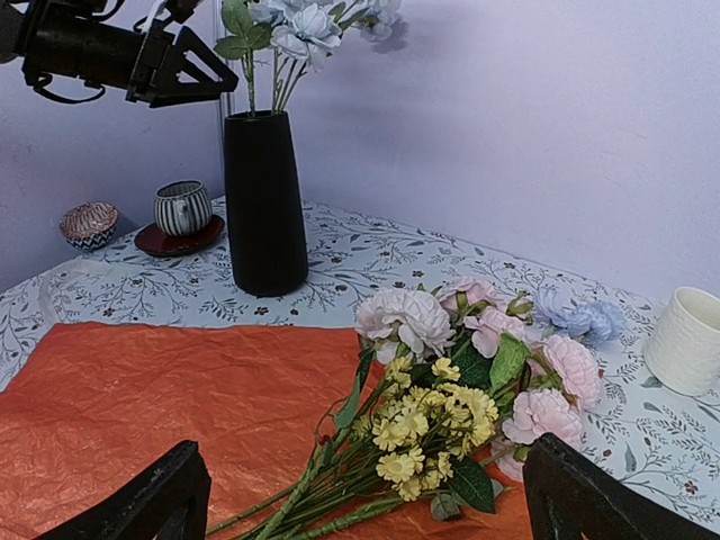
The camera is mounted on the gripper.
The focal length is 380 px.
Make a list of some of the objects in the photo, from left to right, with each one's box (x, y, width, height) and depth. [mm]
1. orange paper sheet: [0, 323, 531, 217], 283 mm
2. patterned bowl: [60, 202, 59, 49], 564 mm
3. dark red saucer: [134, 215, 91, 43], 565 mm
4. striped ceramic cup: [154, 180, 59, 56], 527 mm
5. tall black vase: [224, 111, 84, 186], 417 mm
6. light blue flower: [271, 3, 71, 68], 338 mm
7. yellow flower: [372, 418, 36, 33], 225 mm
8. yellow flower: [376, 452, 39, 32], 210 mm
9. yellow flower: [396, 477, 25, 25], 211 mm
10. yellow flower: [396, 406, 33, 33], 230 mm
11. yellow flower: [407, 447, 18, 25], 216 mm
12. yellow flower: [421, 469, 20, 21], 216 mm
13. yellow flower: [432, 358, 28, 23], 253 mm
14. pink peony flower: [438, 277, 62, 36], 372 mm
15. yellow flower: [438, 452, 15, 27], 214 mm
16. pink peony flower: [464, 307, 61, 51], 319 mm
17. pink peony flower: [490, 439, 34, 44], 243 mm
18. pink peony flower: [502, 389, 81, 60], 242 mm
19. pink peony flower: [543, 335, 59, 75], 248 mm

